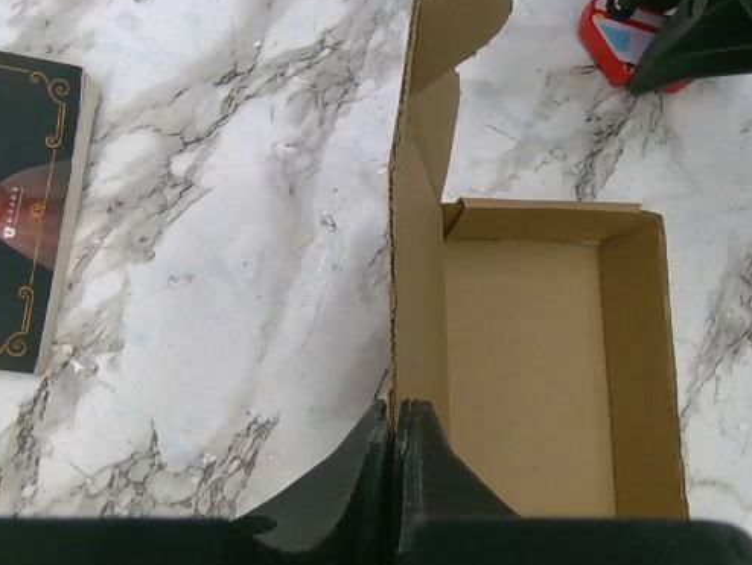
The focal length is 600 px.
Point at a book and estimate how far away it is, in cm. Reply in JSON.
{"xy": [15, 114], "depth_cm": 27.4}
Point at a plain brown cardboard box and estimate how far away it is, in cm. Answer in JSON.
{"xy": [533, 335], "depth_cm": 31.7}
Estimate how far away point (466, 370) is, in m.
0.309
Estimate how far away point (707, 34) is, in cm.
29.2
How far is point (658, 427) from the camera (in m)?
0.292
